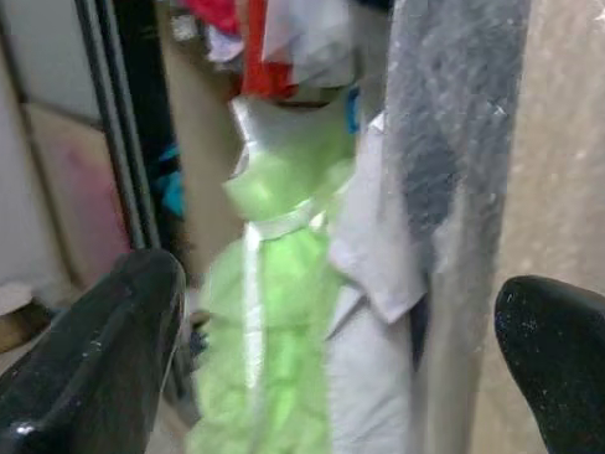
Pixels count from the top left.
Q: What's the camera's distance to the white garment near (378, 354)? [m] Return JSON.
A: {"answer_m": 0.506}
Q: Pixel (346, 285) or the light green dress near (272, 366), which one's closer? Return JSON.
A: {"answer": "pixel (346, 285)"}
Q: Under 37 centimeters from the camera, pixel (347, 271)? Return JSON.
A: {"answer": false}
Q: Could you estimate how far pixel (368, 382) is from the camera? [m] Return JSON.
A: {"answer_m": 0.525}
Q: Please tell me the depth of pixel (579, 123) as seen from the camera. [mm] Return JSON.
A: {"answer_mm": 236}
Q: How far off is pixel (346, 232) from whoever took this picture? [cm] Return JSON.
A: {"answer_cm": 51.1}
